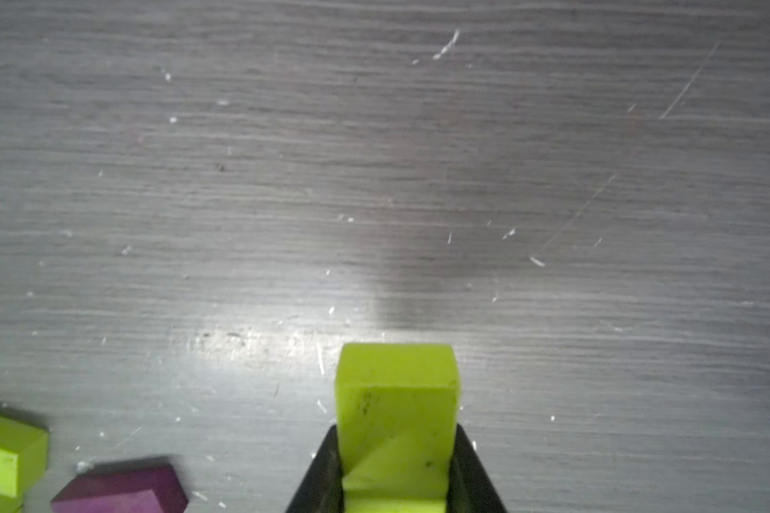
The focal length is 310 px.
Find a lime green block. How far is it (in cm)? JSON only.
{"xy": [398, 384], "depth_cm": 7.5}
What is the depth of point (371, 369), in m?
0.078
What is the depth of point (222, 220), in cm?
12.8
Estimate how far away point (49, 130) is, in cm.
12.0
